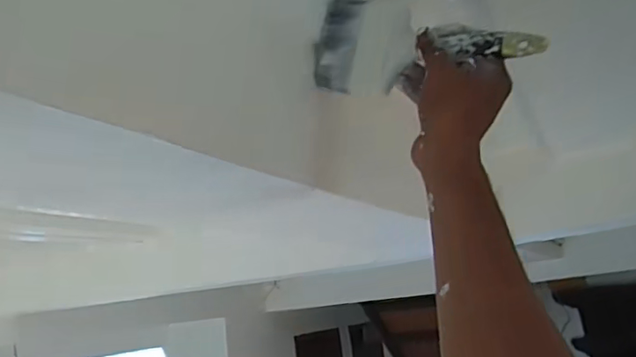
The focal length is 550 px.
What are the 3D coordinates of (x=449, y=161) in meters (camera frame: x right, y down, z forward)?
(0.103, -0.013, 0.437)

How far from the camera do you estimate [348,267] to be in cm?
150.6

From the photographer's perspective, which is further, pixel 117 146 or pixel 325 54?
pixel 117 146

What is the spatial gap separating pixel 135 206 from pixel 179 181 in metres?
0.152

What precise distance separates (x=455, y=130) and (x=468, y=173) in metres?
0.037

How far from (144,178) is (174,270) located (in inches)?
12.03

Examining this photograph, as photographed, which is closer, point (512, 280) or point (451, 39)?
point (512, 280)

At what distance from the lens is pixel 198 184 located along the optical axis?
172.4 cm

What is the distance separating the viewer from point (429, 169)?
1.481 ft

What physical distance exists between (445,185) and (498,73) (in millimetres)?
117

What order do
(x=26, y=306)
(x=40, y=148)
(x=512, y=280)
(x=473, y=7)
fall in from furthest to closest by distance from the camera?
1. (x=26, y=306)
2. (x=40, y=148)
3. (x=473, y=7)
4. (x=512, y=280)

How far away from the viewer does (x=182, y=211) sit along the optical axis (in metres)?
1.717

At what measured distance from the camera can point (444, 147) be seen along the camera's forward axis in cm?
44.2

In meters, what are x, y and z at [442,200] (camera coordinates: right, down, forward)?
(0.098, 0.017, 0.436)

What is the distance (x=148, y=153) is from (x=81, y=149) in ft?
0.622

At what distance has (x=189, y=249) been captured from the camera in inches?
68.28

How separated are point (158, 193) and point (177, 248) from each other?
18.2 centimetres

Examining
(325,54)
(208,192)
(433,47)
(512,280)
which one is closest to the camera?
(512,280)

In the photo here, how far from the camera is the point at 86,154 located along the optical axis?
1608 millimetres

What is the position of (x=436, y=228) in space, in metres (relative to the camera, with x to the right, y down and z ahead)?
(0.093, 0.039, 0.436)

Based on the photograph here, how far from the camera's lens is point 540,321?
0.363 m

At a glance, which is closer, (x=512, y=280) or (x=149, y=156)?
(x=512, y=280)

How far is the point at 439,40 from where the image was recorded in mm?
501
